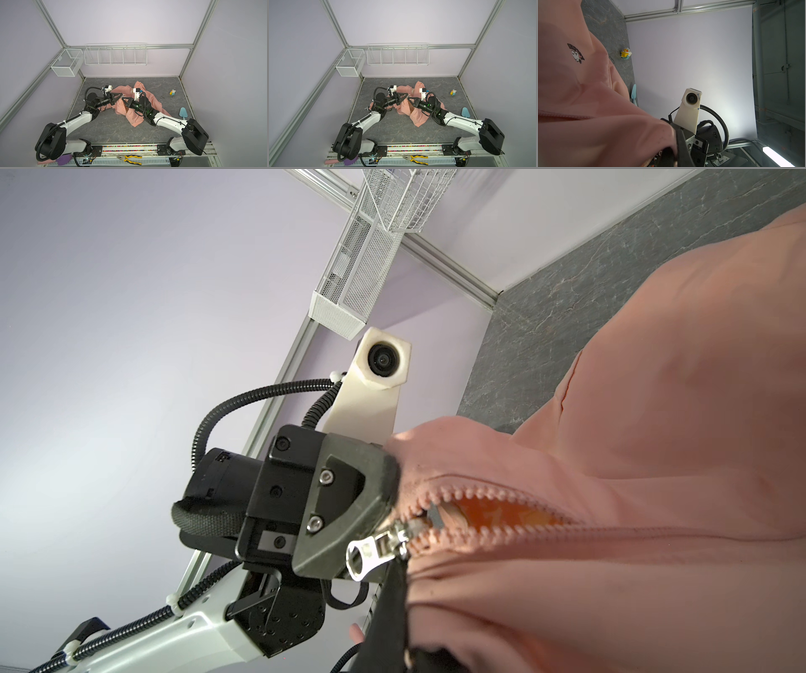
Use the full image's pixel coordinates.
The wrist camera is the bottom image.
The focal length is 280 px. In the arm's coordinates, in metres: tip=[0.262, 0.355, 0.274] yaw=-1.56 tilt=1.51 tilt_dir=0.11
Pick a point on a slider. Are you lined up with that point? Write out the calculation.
Slider: pixel (405, 533)
Going straight down, the gripper lands at: (404, 573)
Error right in the picture ≈ 0.015 m
Error up in the picture ≈ 0.002 m
Picture right, in the arm's axes = (cos(yaw), sin(yaw)) = (cos(-1.56), sin(-1.56)) = (0.011, -1.000)
Picture up, in the arm's axes = (-sin(yaw), cos(yaw)) = (1.000, 0.011)
Move = error right × picture right + error up × picture up = 0.015 × (0.011, -1.000) + 0.002 × (1.000, 0.011) = (0.002, -0.015) m
Target = tip + move = (0.262, 0.355) + (0.002, -0.015) = (0.264, 0.340) m
Distance to move = √(0.002² + (-0.015)²) = 0.015 m
Lined up (within 0.02 m)? 0.015 < 0.02, so yes
